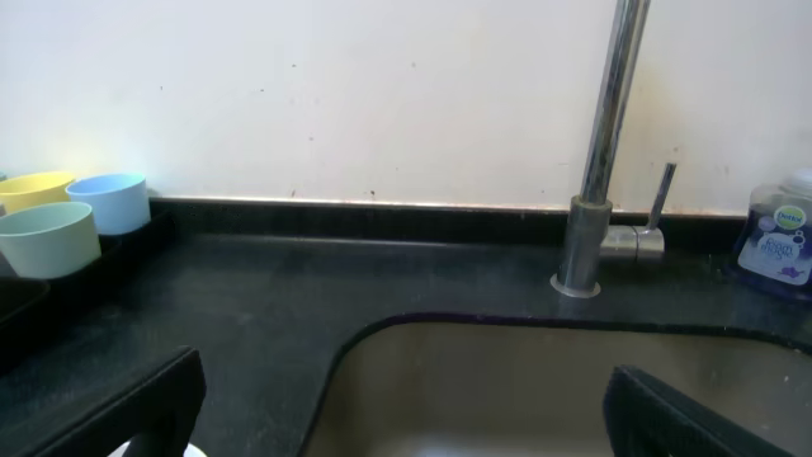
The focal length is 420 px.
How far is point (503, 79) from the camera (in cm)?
43.8
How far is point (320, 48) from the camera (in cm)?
44.0
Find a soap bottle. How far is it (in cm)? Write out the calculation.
Location: (780, 241)
Edge pixels: (772, 183), (772, 291)
Size in pixels = 291 - 183 = 108 px
Actual size ≈ 11.2 cm
Distance from the camera = focal length * actual size / size in pixels = 420 * 11.2 / 108 = 43.6 cm
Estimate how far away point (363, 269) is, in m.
0.453
